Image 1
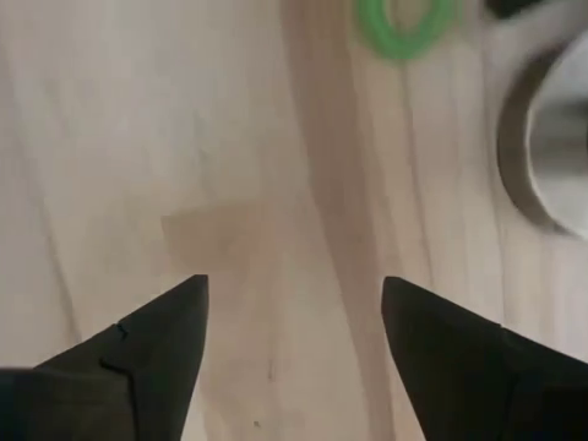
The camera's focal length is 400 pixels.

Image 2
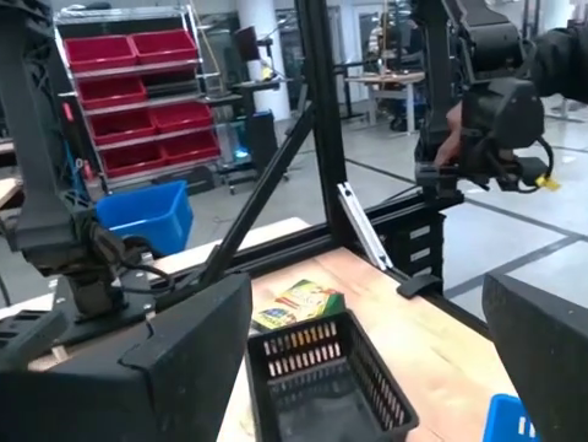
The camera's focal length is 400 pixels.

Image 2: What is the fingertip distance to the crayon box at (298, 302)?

38.1 cm.

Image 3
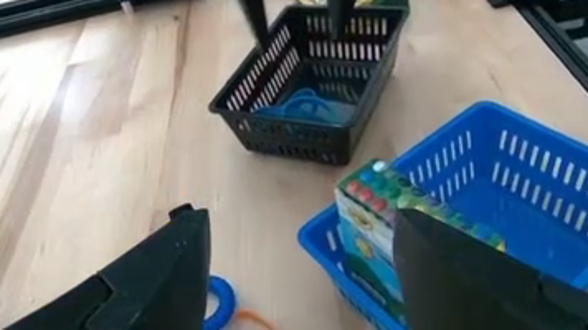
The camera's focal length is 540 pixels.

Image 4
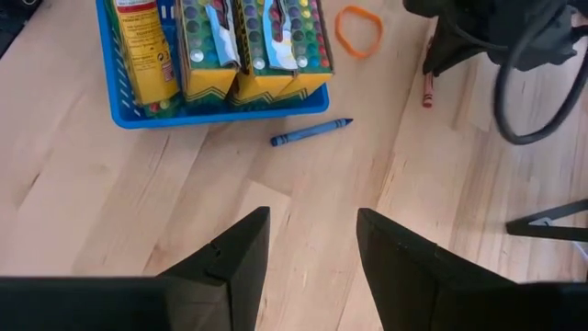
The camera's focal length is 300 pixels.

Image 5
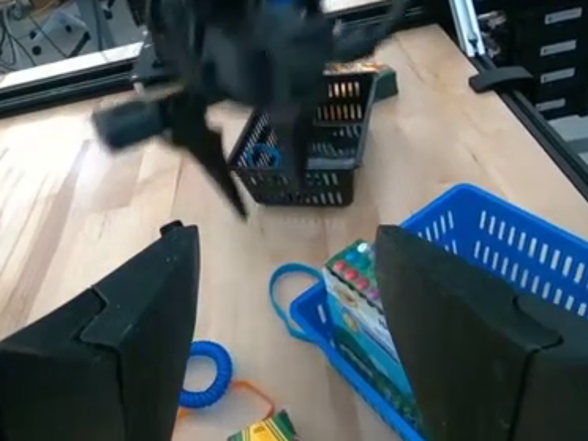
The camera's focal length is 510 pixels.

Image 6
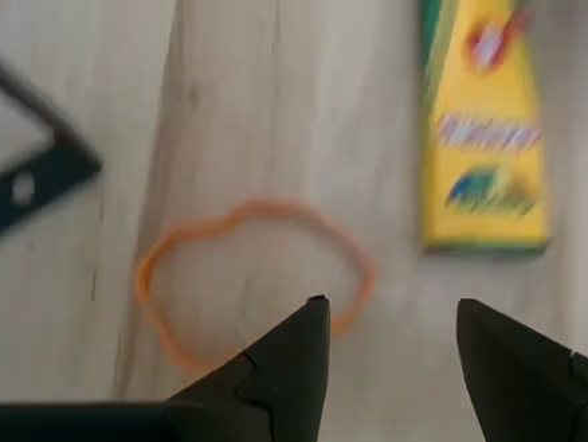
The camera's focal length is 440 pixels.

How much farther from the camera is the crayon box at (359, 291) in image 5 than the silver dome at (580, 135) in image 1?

7.1 cm.

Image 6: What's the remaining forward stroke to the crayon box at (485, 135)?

4.0 cm.

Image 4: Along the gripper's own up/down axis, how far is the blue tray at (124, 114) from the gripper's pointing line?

Up 2.0 cm.

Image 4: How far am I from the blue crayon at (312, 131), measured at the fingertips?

19.3 cm.

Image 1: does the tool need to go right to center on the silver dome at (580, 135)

Yep.

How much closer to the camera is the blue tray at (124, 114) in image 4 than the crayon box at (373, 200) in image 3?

4.1 cm.

